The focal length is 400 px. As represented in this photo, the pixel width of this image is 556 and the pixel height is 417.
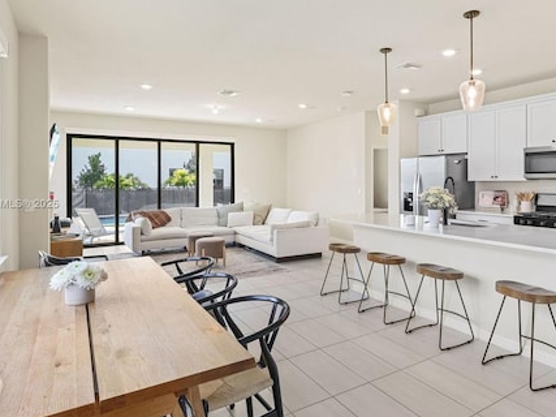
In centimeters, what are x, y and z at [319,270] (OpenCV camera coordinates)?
(64, 93, 599)

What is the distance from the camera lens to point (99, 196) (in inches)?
334

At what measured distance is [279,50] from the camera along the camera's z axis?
160 inches

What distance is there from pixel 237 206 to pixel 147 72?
13.2ft

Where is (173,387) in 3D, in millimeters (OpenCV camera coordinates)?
(-316, 550, 1256)

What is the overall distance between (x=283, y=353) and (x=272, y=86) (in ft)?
12.4

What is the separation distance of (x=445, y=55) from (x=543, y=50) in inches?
37.6

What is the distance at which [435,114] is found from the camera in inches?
251

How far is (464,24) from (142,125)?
6841mm

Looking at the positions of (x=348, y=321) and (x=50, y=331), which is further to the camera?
(x=348, y=321)

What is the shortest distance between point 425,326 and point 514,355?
787mm

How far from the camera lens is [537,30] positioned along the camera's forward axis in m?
3.35

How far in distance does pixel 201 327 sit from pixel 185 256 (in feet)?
19.3

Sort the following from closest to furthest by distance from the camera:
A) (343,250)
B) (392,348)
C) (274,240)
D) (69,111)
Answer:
(392,348)
(343,250)
(274,240)
(69,111)

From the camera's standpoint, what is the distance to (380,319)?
3.78 m

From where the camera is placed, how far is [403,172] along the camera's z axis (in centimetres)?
636

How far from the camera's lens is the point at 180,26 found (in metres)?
3.53

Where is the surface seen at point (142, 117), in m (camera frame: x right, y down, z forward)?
(-2.77, -1.87, 8.42)

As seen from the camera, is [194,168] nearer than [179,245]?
No

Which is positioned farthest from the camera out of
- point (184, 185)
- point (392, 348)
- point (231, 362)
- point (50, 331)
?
point (184, 185)

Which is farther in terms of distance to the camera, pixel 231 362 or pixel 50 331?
pixel 50 331

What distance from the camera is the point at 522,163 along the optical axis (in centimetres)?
500

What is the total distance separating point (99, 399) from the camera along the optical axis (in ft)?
3.83
